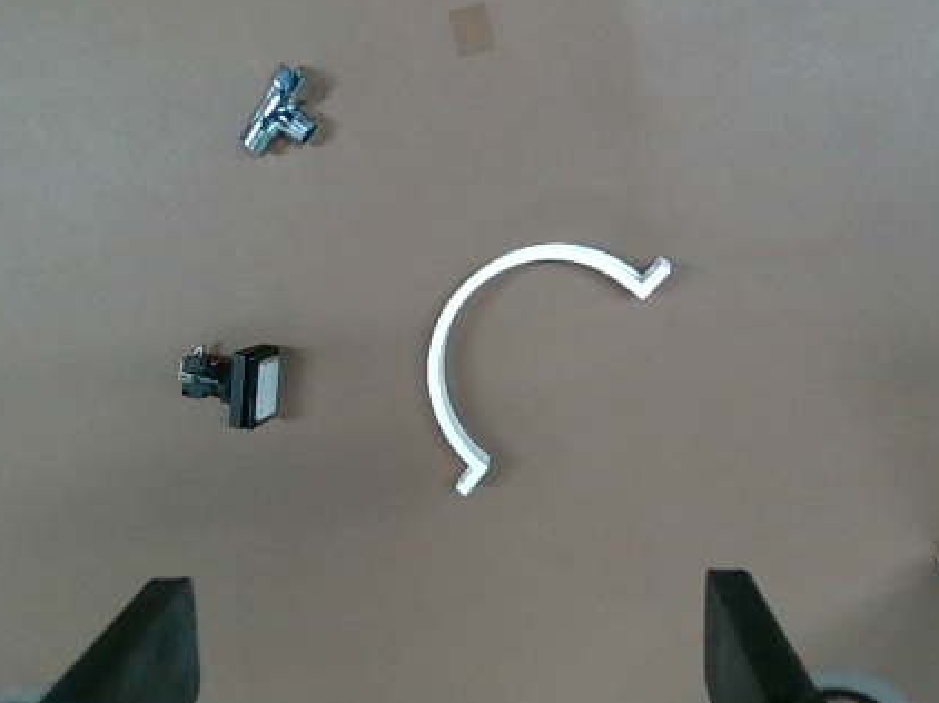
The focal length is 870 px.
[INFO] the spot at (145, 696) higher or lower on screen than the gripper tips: Lower
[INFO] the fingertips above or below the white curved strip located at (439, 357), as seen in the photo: Below
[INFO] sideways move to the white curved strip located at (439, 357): Left by 3.5 cm
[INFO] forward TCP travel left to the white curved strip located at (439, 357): 38.4 cm
